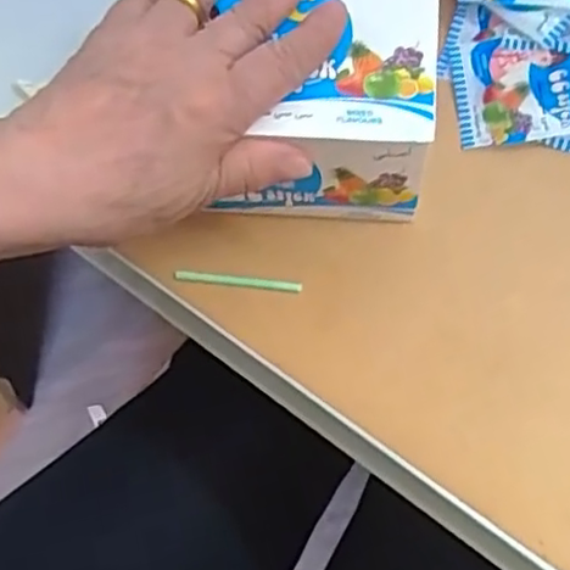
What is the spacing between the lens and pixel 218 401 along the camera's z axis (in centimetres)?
51.7

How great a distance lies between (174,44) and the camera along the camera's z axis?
1.036ft

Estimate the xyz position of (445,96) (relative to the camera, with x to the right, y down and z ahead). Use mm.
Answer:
(85, -100, 410)

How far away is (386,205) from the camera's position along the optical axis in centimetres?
36.6

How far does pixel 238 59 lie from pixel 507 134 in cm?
15.8

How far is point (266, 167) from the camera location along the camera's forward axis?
1.069ft

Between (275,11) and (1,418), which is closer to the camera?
(275,11)

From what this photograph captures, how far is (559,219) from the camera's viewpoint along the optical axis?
0.385m

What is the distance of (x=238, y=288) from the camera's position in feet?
1.213

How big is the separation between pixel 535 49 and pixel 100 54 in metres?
0.229

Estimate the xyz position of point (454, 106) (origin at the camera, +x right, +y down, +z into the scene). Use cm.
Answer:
(9.1, -9.6, 41.3)

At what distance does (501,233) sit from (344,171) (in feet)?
0.306

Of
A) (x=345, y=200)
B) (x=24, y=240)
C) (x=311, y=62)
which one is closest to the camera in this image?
(x=24, y=240)

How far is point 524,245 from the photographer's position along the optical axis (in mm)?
379

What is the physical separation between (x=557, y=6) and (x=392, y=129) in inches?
5.88

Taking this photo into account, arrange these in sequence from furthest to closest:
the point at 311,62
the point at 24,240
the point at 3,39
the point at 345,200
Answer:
the point at 3,39, the point at 345,200, the point at 311,62, the point at 24,240

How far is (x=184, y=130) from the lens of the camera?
0.302 m

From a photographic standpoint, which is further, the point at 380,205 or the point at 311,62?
the point at 380,205

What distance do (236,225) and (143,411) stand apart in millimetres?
190

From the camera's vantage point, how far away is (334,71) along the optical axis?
0.337 meters

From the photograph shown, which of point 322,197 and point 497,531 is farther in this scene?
point 322,197

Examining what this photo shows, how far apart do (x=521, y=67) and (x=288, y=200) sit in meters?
0.149

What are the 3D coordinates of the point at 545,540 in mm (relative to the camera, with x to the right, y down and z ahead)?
(108, 106, 321)
